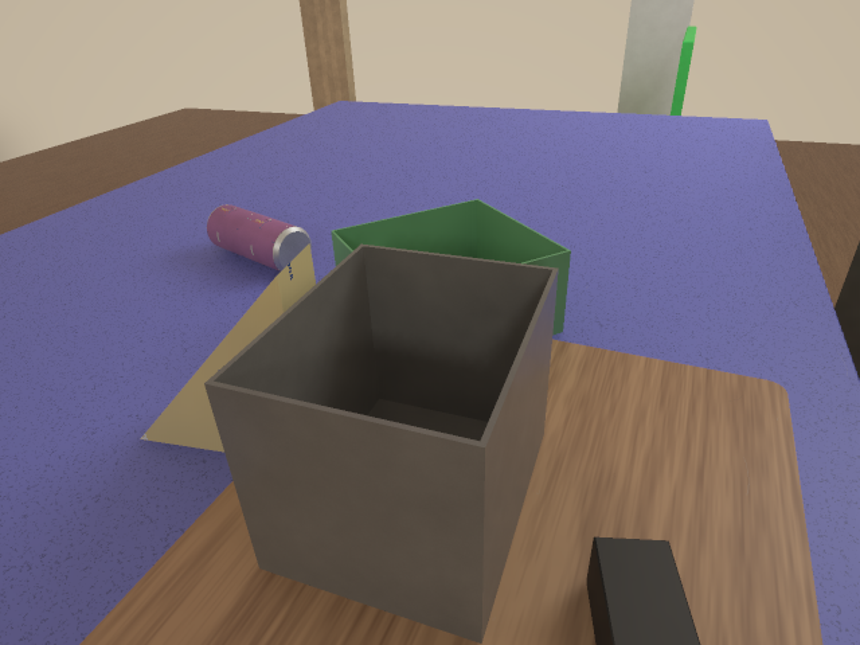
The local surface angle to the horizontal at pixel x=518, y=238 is 90°.
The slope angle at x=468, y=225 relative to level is 90°.
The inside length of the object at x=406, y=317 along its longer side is 153 millimetres.
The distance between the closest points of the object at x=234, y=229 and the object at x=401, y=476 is 243 millimetres.
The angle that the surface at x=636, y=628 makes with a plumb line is 90°.
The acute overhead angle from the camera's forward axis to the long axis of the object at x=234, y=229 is 50°.
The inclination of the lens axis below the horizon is 31°.
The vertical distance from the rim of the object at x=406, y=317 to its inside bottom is 128 millimetres.
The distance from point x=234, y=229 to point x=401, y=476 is 495 millimetres.
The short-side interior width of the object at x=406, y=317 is 125 millimetres.
